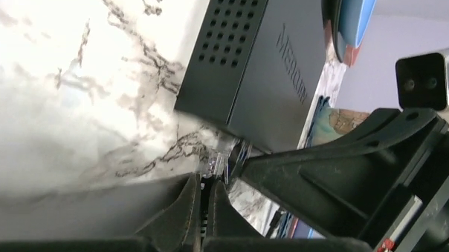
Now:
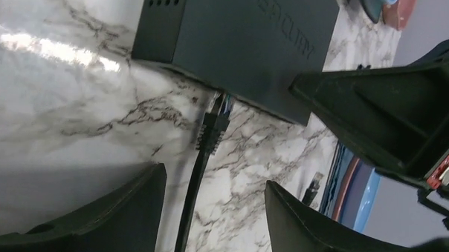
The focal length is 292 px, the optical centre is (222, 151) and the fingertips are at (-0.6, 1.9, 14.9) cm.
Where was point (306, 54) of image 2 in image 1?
[302, 100]
